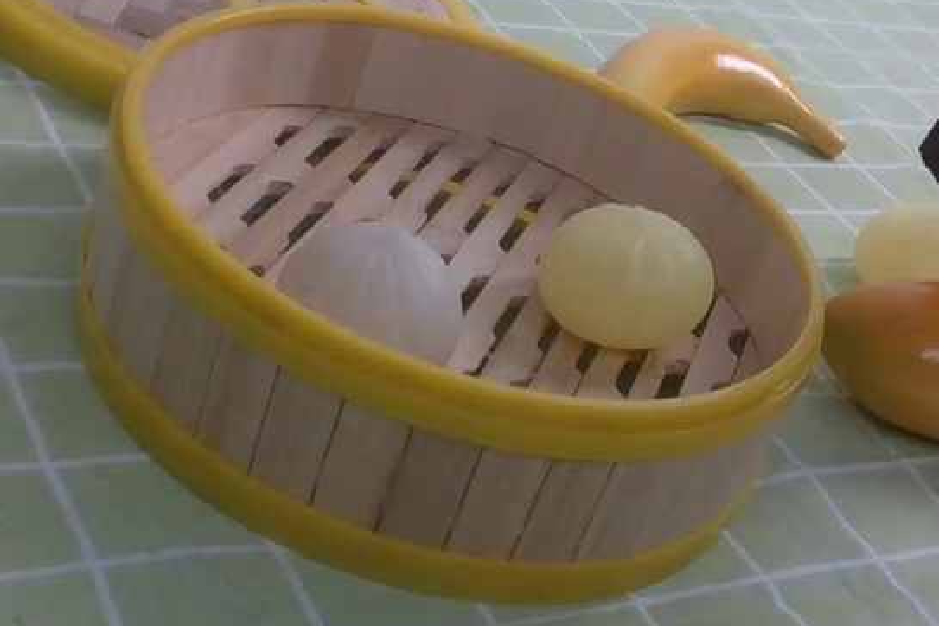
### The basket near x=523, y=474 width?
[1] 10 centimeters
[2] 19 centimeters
2

